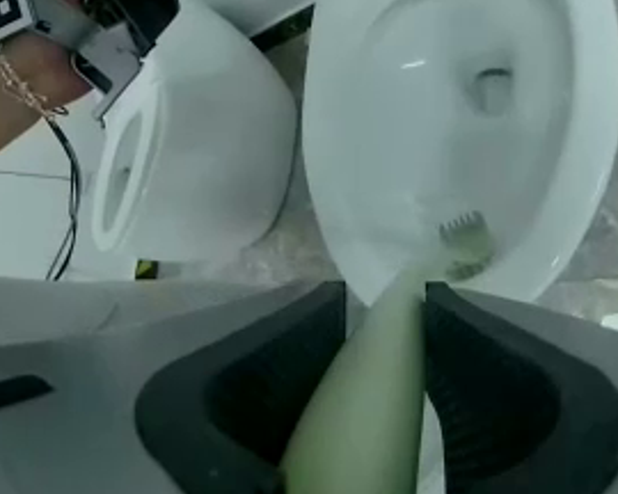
Calculate the distance from the bowl @ (543,92) to pixel (220,129).
65.6 centimeters.

The bowl @ (543,92) or pixel (582,248): which one is farther away from the camera?
Pixel (582,248).

What's the camera's distance to pixel (161,234)?
76.7 centimeters.

depth from camera for pixel (406,152)
42.5 centimeters.

Pixel (468,56) is how far from the camera?
44.4 centimeters.

What distance separates pixel (220,129) from the camera?
75.7 centimeters.

From the viewpoint of this shot, is pixel (154,60) under 100 centimeters away?
Yes.

